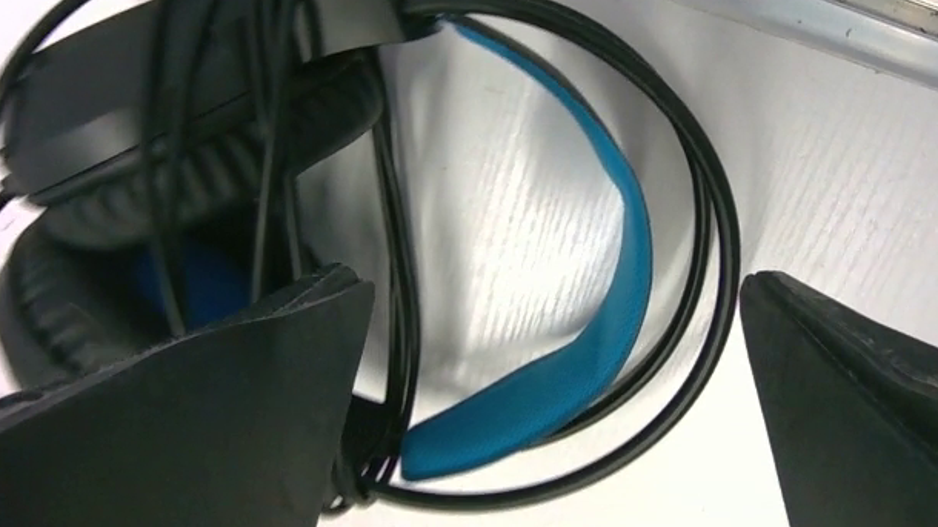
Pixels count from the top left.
(1) After turning this image 90 degrees to the left, is the earcup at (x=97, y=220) in the bottom or top half?
Solution: Bottom
(2) If this image were a map with north pointing up, which of the earcup or the all-black headphones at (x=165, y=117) would lie further north?
Solution: The all-black headphones
